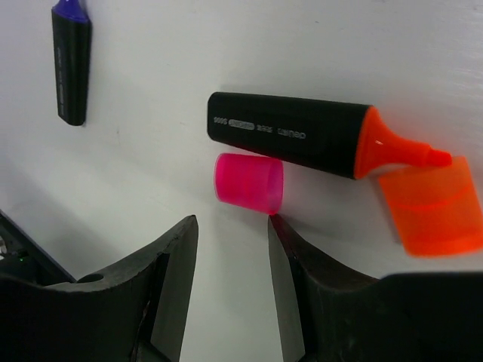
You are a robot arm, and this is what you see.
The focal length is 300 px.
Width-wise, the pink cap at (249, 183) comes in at 33 millimeters.
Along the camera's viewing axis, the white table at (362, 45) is 108 millimeters out.
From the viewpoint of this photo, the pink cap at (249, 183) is 137 millimeters away.
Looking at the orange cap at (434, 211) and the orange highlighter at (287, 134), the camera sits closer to the orange cap.
